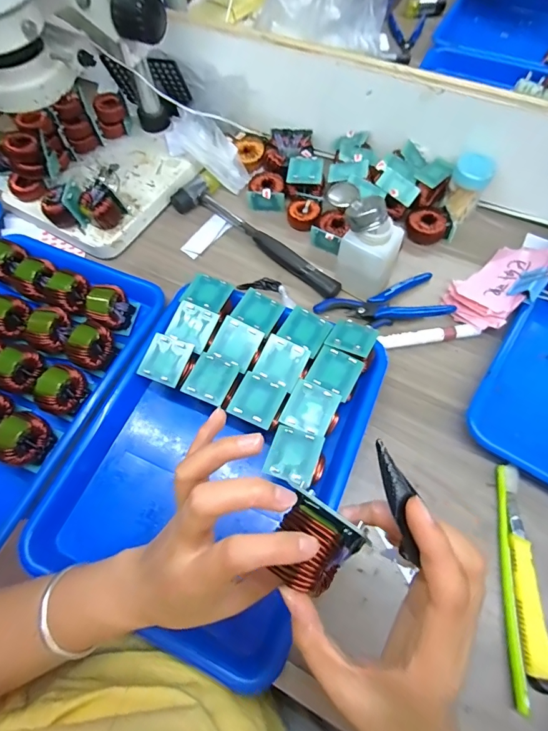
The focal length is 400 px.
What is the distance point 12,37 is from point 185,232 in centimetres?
24.6

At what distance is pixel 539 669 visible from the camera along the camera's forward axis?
31.4cm

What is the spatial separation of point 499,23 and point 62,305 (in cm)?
94.0

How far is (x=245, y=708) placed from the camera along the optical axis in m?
0.34

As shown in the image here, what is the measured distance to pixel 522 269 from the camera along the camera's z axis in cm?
47.1

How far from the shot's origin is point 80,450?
1.275 feet

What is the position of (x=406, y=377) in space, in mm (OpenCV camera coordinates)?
(142, 13, 433)

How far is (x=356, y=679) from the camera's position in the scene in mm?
180

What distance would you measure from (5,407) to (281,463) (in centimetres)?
28.6

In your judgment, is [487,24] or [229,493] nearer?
[229,493]

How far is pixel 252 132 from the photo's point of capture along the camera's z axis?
1.951 feet

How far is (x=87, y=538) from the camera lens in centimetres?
37.6

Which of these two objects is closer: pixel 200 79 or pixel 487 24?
pixel 200 79

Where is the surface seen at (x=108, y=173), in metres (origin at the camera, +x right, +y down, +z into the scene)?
(-0.236, -0.274, 0.572)

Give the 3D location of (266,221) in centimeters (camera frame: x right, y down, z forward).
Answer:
(-1.0, -19.9, 55.4)

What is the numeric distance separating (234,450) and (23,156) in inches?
20.82

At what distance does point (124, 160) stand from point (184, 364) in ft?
1.20

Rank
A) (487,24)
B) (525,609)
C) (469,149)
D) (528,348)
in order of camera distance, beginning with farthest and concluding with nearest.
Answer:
(487,24), (469,149), (528,348), (525,609)

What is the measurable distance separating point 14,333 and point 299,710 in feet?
1.63

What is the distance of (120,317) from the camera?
463 mm

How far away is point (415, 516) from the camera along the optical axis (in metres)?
0.16

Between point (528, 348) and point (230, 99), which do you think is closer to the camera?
point (528, 348)

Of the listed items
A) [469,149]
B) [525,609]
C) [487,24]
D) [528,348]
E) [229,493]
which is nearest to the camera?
[229,493]
